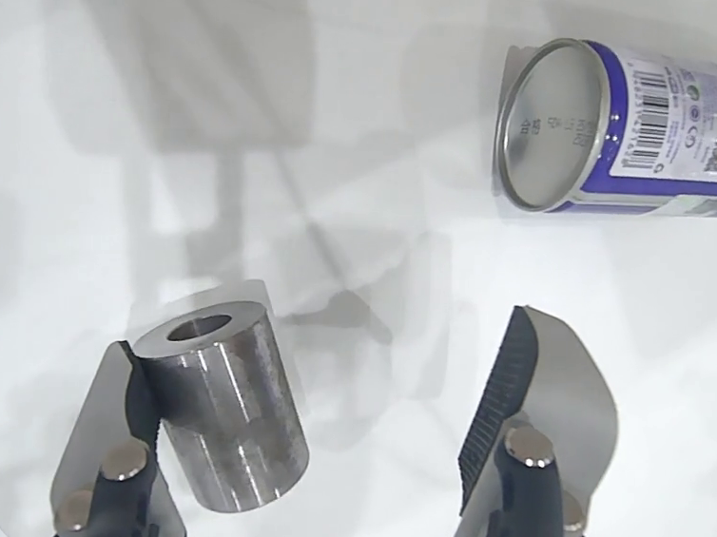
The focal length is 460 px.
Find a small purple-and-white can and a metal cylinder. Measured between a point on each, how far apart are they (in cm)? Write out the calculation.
Small purple-and-white can: at (600, 127), depth ≈ 10.9 cm
Metal cylinder: at (220, 382), depth ≈ 11.2 cm
Offset in the image plane ≈ 11.1 cm
Depth offset = 11.2 − 10.9 = 0.3 cm
Distance = √(offset in the image plane² + depth offset²) = √(11.1² + 0.3²) = 11.1 cm
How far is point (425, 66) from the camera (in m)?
0.140
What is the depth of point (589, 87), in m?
0.115
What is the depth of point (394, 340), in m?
0.168
